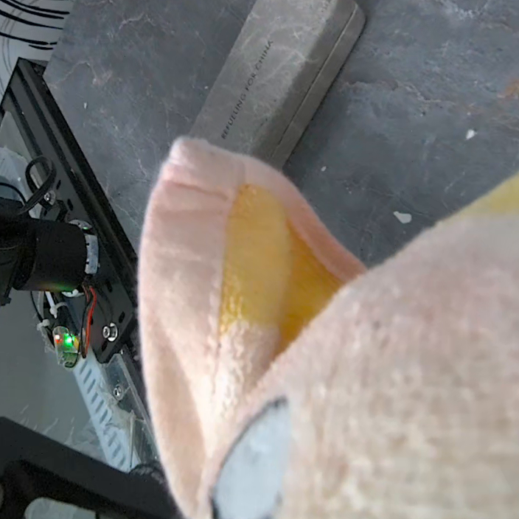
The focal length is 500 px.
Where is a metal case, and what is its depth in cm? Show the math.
Location: (277, 63)
Endpoints: (231, 47), (324, 97)
Apparent span = √((324 - 231)² + (97 - 47)²) = 106 px
Physical span ≈ 7.3 cm
Distance from the camera = focal length × physical span / apparent span = 500 × 7.3 / 106 = 34.4 cm
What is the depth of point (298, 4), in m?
0.31
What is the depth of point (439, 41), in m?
0.28
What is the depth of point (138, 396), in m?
0.42
